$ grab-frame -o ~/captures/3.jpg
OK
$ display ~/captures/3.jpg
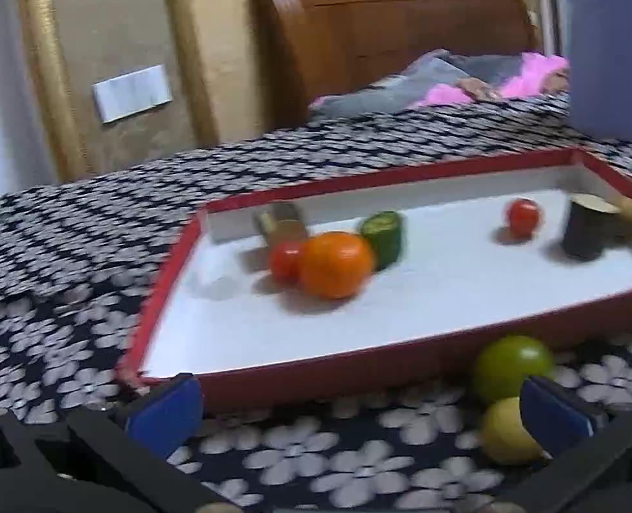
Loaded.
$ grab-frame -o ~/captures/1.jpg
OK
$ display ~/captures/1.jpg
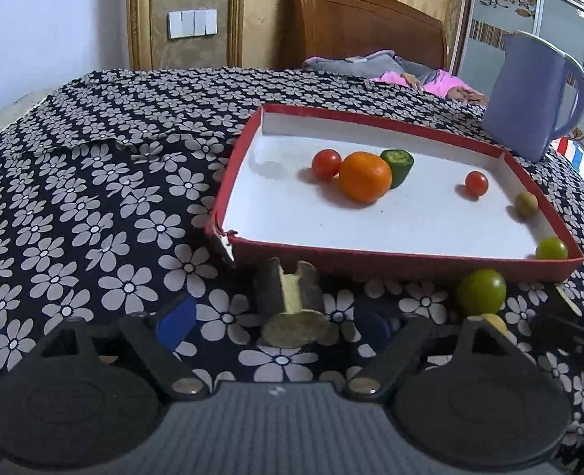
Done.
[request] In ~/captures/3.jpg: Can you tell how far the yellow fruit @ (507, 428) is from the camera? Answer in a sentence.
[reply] The camera is separated from the yellow fruit @ (507, 428) by 16.0 cm.
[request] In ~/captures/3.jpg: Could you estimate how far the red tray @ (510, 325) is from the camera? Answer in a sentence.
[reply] By my estimate, the red tray @ (510, 325) is 19.4 cm from the camera.
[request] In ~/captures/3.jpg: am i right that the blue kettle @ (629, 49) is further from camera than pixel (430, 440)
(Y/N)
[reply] Y
